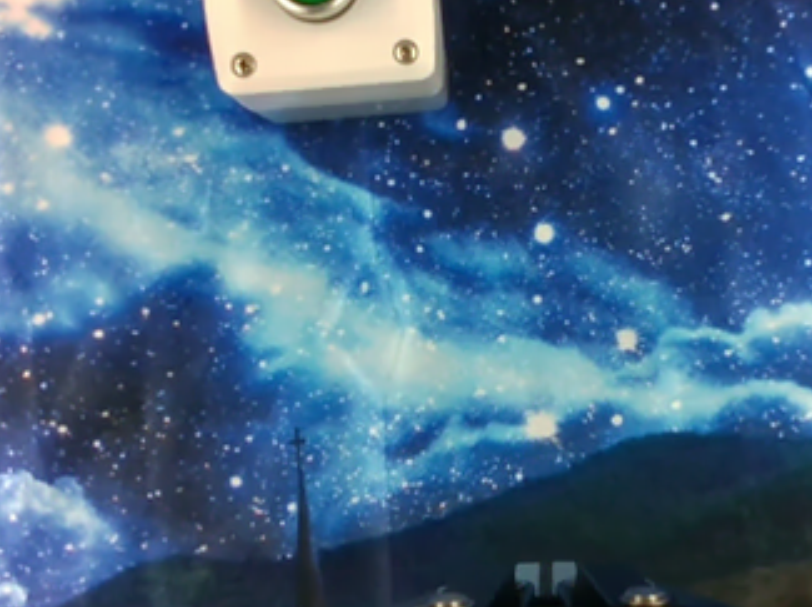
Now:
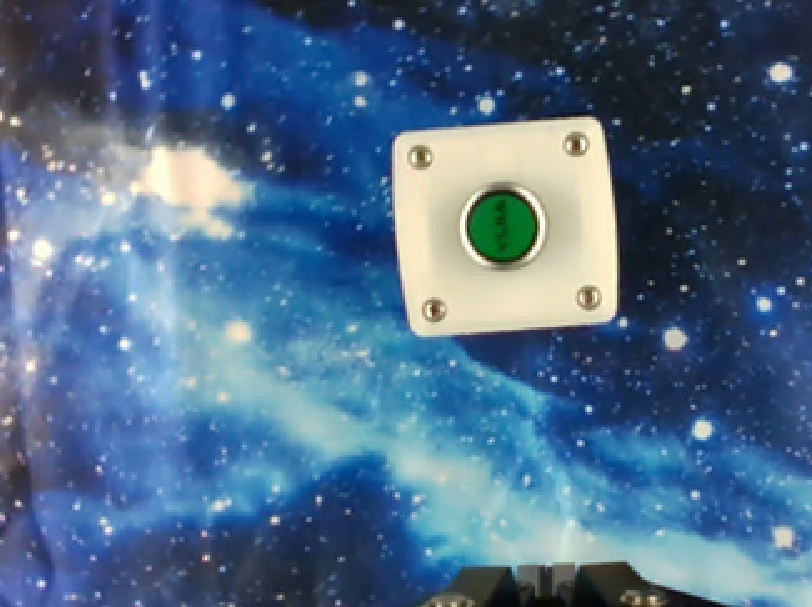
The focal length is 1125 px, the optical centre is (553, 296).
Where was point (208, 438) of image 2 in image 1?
[27, 248]
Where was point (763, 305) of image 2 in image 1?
[602, 104]
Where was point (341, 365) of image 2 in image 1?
[167, 171]
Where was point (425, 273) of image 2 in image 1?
[234, 29]
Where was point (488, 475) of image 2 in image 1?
[324, 284]
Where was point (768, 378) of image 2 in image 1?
[608, 176]
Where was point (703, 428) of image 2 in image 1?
[544, 231]
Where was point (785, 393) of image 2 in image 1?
[626, 192]
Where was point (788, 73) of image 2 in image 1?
out of view
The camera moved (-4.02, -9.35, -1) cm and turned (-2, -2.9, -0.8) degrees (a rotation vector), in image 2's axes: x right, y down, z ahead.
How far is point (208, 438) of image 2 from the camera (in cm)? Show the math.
Match in image 1: (27, 248)
Lens distortion: small
Corrected for the turn = (27, 248) rotated by (2, 2.9, 0.8) degrees = (95, 203)
Parallax in y = 203 − 438 = -235 px
Pixels from centre = 203 − 296 = -93 px
Depth = (focal length × move down − pixels from centre × move ahead) ÷ parallax = (1125 × (-9.35) − (-93) × (-1)) ÷ (-235) = (-10518.75 − 93) ÷ (-235) = -10611.75 ÷ (-235) = 45.2 cm
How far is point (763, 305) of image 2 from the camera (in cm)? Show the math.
Match in image 1: (602, 104)
Lens distortion: small
Corrected for the turn = (602, 104) rotated by (2, 2.9, 0.8) degrees = (663, 64)
Parallax in y = 64 − 305 = -241 px
Pixels from centre = 64 − 296 = -232 px
Depth = (focal length × move down − pixels from centre × move ahead) ÷ parallax = (1125 × (-9.35) − (-232) × (-1)) ÷ (-241) = (-10518.75 − 232) ÷ (-241) = -10750.75 ÷ (-241) = 44.6 cm
